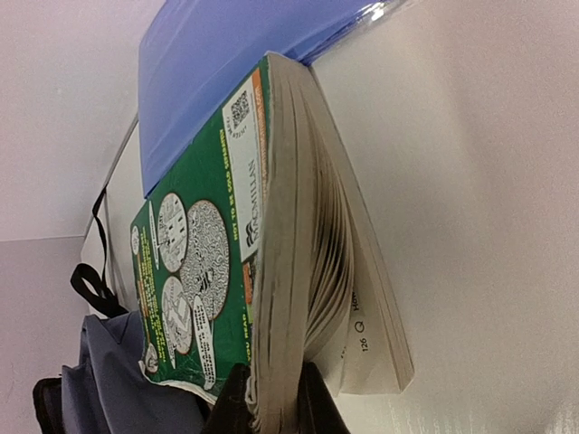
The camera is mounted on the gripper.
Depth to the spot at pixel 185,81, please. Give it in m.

Estimated at 0.18 m.

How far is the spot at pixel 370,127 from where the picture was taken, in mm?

About 104 mm from the camera.

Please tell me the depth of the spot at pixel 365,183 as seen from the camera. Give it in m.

Estimated at 0.11 m.

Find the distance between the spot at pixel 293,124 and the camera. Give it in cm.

Roughly 10 cm.

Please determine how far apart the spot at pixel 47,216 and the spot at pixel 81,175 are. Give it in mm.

Looks like 225 mm.

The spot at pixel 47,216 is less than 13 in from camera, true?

no

